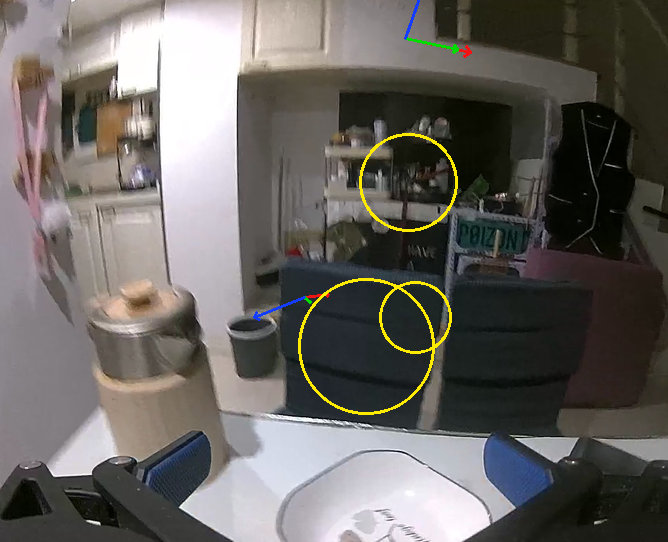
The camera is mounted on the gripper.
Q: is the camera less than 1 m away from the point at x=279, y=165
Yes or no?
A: No
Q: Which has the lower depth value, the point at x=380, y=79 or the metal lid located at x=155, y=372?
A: The metal lid located at x=155, y=372
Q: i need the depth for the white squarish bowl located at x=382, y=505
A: About 0.40 m
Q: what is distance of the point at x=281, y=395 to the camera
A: About 1.83 m
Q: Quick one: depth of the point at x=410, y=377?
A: About 0.90 m
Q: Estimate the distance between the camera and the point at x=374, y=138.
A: About 1.93 m
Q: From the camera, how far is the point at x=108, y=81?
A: About 2.28 m
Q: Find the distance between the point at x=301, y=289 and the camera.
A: About 0.95 m
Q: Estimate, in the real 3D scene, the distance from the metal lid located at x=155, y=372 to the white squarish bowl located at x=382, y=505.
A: About 0.28 m
